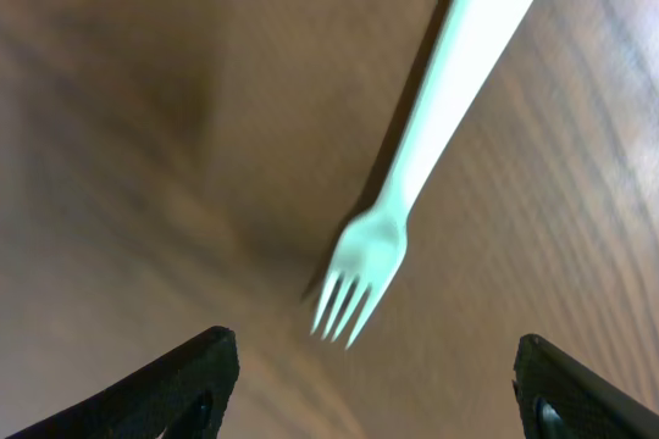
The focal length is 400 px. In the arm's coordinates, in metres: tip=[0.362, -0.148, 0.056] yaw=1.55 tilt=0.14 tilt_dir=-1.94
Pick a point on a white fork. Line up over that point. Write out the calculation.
White fork: pixel (481, 20)
Going straight down, the gripper lands at: (396, 245)
Gap right in the image ≈ 0.023 m
Gap up in the image ≈ 0.080 m
Image right, in the arm's axes = (cos(yaw), sin(yaw)) = (cos(1.55), sin(1.55)) = (0.021, 1.000)
Image up, in the arm's axes = (-sin(yaw), cos(yaw)) = (-1.000, 0.021)
Move = gap right × image right + gap up × image up = 0.023 × (0.021, 1.000) + 0.080 × (-1.000, 0.021) = (-0.080, 0.025) m
Goal = tip + move = (0.362, -0.148) + (-0.080, 0.025) = (0.282, -0.123) m
Distance to move = √((-0.080)² + 0.025²) = 0.084 m
Lined up to begin with (within 0.02 m)? 0.084 ≥ 0.02, so no
